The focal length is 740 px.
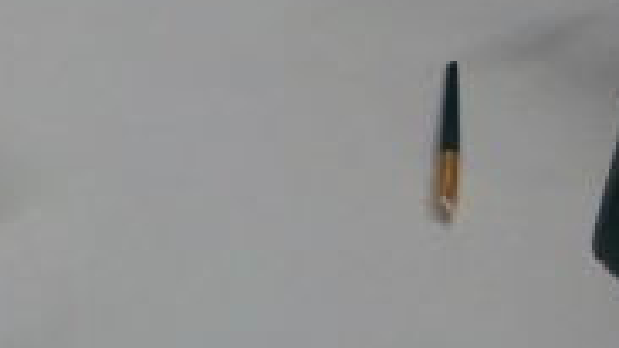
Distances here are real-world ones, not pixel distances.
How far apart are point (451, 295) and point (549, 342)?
3.0 centimetres

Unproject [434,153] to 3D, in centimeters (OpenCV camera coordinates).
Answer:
(5.1, -0.9, 32.0)

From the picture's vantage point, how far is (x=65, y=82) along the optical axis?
0.313m

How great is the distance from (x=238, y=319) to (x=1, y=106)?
5.70 inches

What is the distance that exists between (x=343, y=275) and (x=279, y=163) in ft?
0.214

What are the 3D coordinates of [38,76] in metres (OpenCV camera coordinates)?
(-0.121, -0.044, 0.312)

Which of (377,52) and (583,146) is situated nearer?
(583,146)

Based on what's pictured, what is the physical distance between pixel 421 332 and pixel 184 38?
8.57 inches

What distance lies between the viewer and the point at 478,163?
1.047ft

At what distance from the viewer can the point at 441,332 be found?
22.5 cm

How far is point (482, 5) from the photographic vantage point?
516mm

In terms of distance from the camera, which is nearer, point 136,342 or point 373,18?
point 136,342

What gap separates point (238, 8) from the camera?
0.429m

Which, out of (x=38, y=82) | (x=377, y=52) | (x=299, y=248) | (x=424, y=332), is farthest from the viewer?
(x=377, y=52)

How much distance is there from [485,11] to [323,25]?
13.0 centimetres

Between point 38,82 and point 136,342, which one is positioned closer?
point 136,342

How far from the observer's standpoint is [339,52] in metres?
0.398

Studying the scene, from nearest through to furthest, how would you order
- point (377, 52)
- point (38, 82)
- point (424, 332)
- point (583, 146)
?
point (424, 332), point (38, 82), point (583, 146), point (377, 52)

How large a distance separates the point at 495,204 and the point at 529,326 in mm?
67

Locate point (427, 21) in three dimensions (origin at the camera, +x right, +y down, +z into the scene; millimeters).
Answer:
(71, -94, 465)

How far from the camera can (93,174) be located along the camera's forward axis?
0.257 meters

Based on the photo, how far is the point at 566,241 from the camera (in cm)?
28.2

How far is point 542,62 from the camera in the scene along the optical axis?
0.441 metres
